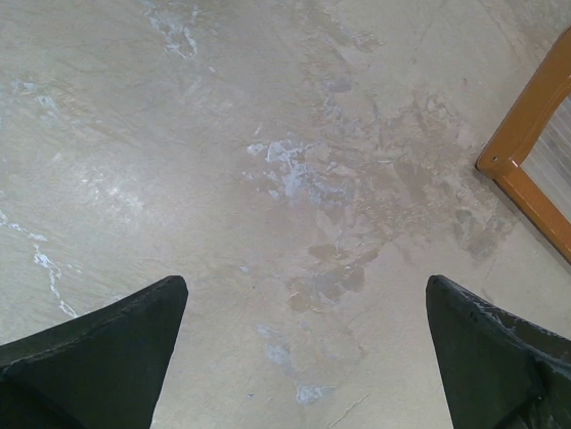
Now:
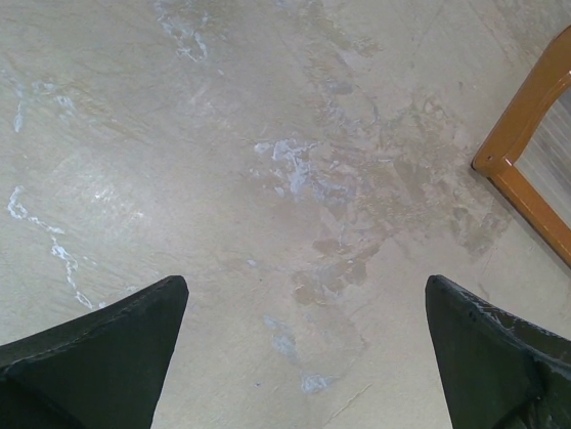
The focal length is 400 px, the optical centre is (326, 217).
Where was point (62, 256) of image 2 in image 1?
[45, 264]
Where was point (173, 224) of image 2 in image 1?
[162, 230]
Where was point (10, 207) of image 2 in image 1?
out of view
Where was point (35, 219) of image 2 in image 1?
[16, 226]
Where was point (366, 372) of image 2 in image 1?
[364, 381]
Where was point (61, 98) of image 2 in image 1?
[43, 98]
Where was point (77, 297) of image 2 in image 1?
[61, 307]
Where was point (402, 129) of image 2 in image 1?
[403, 128]
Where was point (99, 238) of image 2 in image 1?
[84, 245]
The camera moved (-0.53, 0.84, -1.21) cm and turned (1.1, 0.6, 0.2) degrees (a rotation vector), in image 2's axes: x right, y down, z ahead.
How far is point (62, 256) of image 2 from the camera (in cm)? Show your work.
In image 1: (45, 264)
Lens distortion: small
Without the rotation = (45, 264) rotated by (-1.1, -0.6, -0.2) degrees = (38, 273)
Disparity in x = 38 - 62 = -24 px
Pixels from centre = 38 - 326 = -288 px
Depth = (focal length × move right - pixels from centre × move ahead) / disparity = (400 × (-0.53) - (-288) × (-1.21)) / (-24) = (-212 - 348.48) / (-24) = -560.48 / (-24) = 23.4 cm
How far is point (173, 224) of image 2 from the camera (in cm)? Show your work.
In image 1: (162, 230)
Lens distortion: small
Without the rotation = (162, 230) rotated by (-1.1, -0.6, -0.2) degrees = (157, 238)
Disparity in x = 157 - 173 = -16 px
Pixels from centre = 157 - 326 = -169 px
Depth = (focal length × move right - pixels from centre × move ahead) / disparity = (400 × (-0.53) - (-169) × (-1.21)) / (-16) = (-212 - 204.49) / (-16) = -416.49 / (-16) = 26.0 cm
